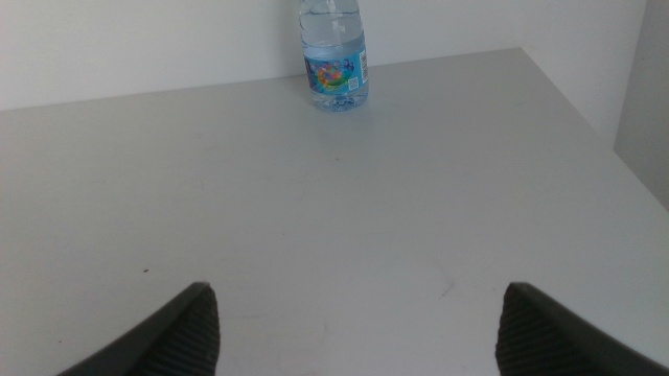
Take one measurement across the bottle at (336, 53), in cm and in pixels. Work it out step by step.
Physical span ≈ 6.3 cm
Endpoints: (304, 57), (364, 51)
Apparent span = √((364 - 304)² + (57 - 51)²) = 60 px
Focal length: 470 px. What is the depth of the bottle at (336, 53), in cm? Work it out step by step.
Distance = focal length × physical span / apparent span = 470 × 6.3 / 60 = 49.4 cm
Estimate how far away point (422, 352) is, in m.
0.27
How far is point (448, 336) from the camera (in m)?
0.27
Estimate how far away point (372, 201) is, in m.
0.38
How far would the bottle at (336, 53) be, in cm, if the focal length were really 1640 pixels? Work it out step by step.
Distance = focal length × physical span / apparent span = 1640 × 6.3 / 60 = 172.2 cm
